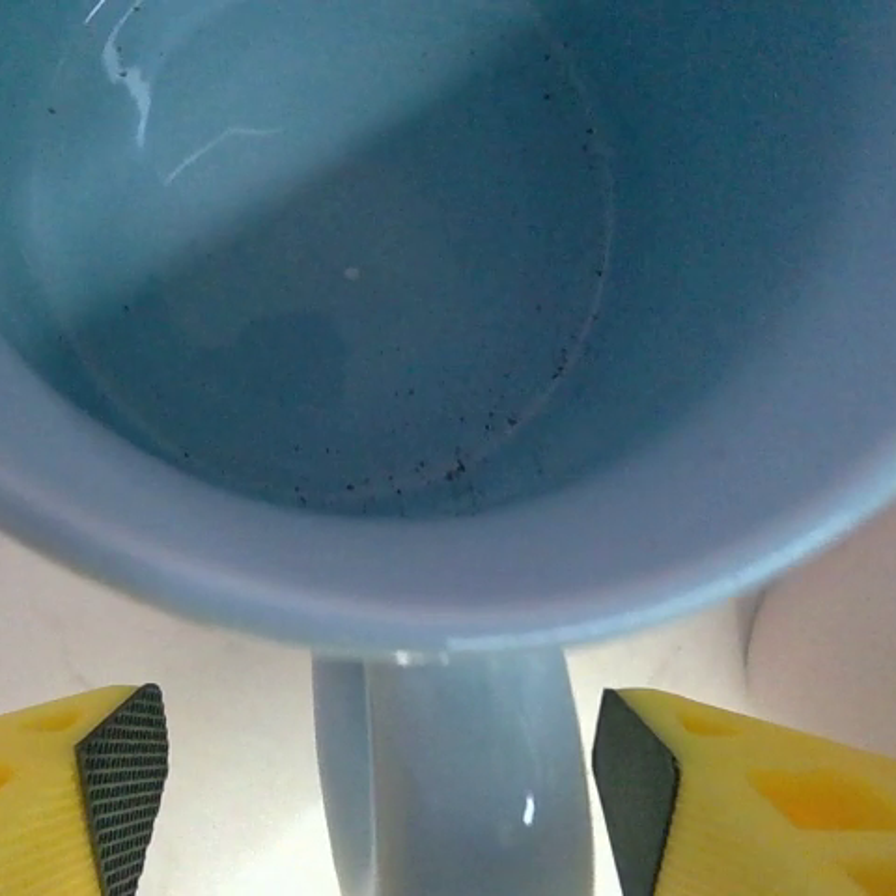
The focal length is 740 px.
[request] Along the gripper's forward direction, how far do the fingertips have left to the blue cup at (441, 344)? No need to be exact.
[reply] Still 0.05 m.
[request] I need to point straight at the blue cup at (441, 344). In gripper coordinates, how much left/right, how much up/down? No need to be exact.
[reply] It's 0.01 m right and 0.03 m up.
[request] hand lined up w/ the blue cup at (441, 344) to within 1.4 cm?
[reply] No
